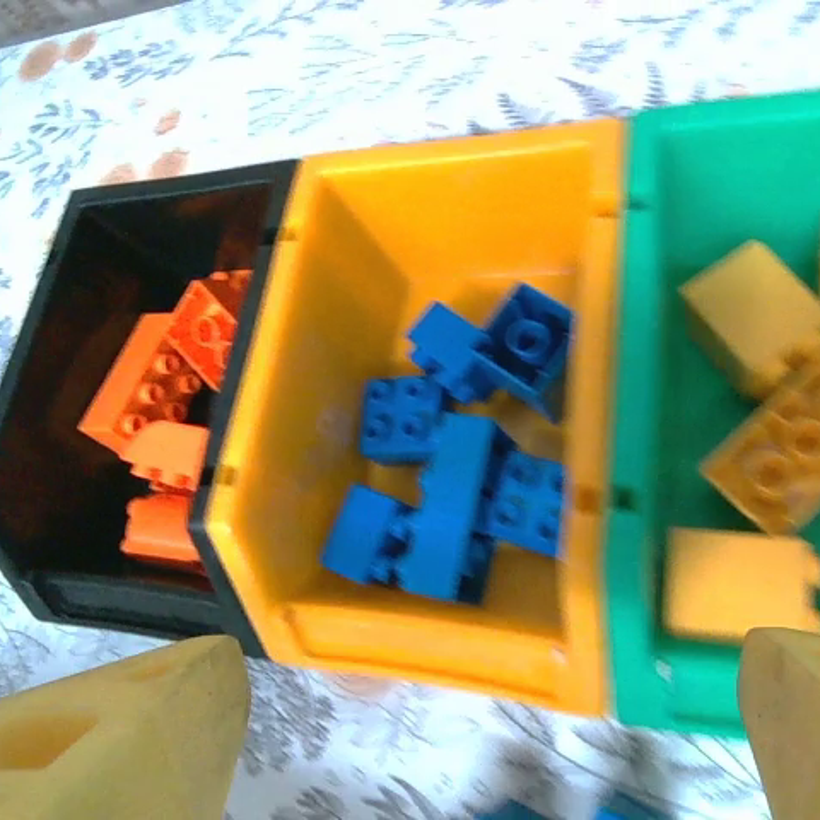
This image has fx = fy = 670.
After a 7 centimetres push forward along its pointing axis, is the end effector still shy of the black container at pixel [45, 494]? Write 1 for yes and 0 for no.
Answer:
1
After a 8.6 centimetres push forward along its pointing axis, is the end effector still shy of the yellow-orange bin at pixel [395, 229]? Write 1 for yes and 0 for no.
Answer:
1
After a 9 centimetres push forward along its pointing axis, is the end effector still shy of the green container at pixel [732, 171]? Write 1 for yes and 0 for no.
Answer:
1
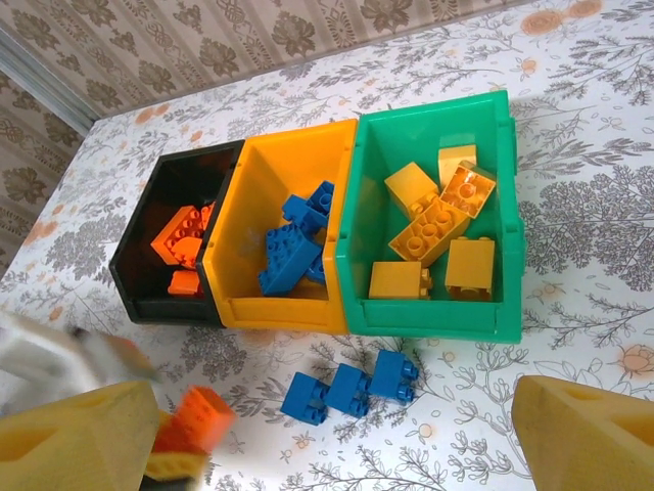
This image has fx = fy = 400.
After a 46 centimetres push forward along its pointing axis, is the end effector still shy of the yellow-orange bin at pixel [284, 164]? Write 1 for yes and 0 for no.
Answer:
0
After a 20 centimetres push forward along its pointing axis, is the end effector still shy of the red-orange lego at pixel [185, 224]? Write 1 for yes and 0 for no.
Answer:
1
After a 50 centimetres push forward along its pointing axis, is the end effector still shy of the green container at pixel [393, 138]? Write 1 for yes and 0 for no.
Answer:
0
